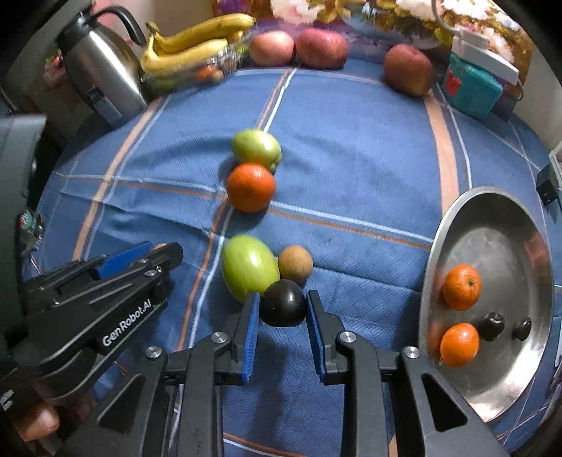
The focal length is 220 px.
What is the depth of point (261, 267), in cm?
13.7
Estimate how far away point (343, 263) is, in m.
0.160
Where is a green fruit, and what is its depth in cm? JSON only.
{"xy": [248, 266], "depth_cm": 13.6}
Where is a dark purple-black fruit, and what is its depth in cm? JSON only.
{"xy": [282, 308], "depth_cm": 11.0}
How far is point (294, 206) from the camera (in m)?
0.180
